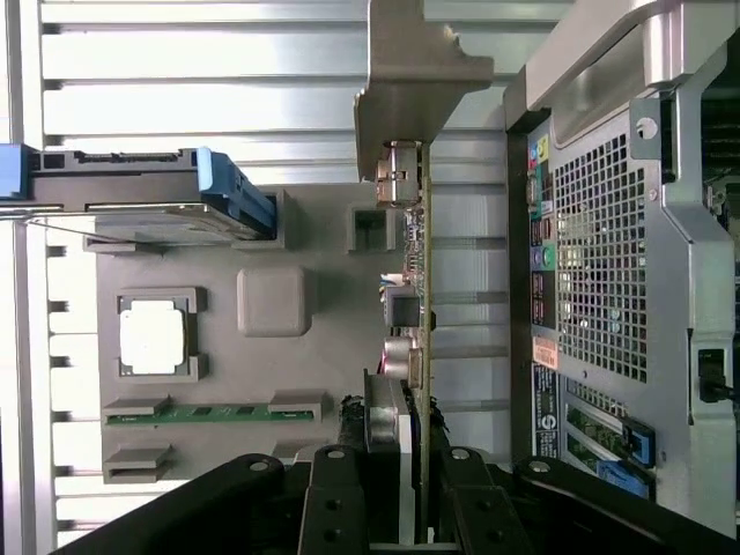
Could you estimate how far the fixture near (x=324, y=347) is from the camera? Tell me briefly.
About 32.6 centimetres.
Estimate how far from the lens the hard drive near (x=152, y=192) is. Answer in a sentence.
I'd say 17.3 centimetres.
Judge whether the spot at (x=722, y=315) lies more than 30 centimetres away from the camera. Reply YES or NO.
NO
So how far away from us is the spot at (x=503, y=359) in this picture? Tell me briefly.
Maybe 33.5 centimetres.
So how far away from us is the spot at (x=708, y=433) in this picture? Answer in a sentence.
That's 16.6 centimetres.
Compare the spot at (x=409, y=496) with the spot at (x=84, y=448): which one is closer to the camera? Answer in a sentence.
The spot at (x=409, y=496) is the nearer one.
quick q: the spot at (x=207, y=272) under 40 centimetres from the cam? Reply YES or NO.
YES
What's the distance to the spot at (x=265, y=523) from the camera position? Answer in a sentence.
Its depth is about 9.6 centimetres.
